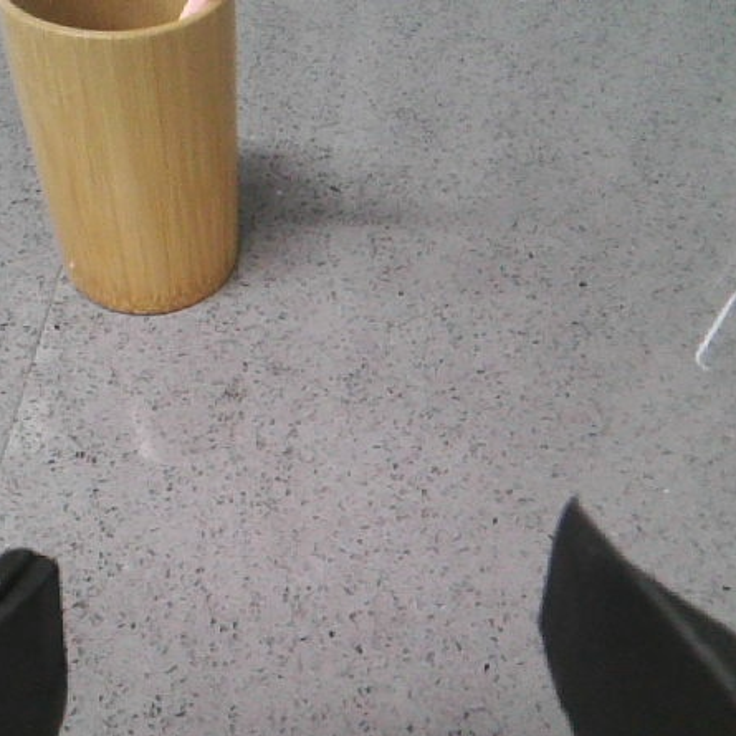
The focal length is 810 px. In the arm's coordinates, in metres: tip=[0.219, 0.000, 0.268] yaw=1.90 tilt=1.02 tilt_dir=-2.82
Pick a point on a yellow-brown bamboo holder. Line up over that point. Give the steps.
Yellow-brown bamboo holder: pixel (124, 83)
Spot straight below the gripper: below the picture
Offset right in the picture ≈ -0.052 m
Offset up in the picture ≈ 0.189 m
Picture right, in the arm's axes = (cos(yaw), sin(yaw)) = (cos(1.90), sin(1.90)) = (-0.323, 0.946)
Picture up, in the arm's axes = (-sin(yaw), cos(yaw)) = (-0.946, -0.323)
Move = offset right · picture right + offset up · picture up = -0.052 · (-0.323, 0.946) + 0.189 · (-0.946, -0.323) = (-0.162, -0.110) m
New position = tip + move = (0.219, 0.000) + (-0.162, -0.110) = (0.057, -0.110) m
Distance to move = √((-0.162)² + (-0.110)²) = 0.196 m
Lined up already (within 0.02 m)? 0.196 ≥ 0.02, so no
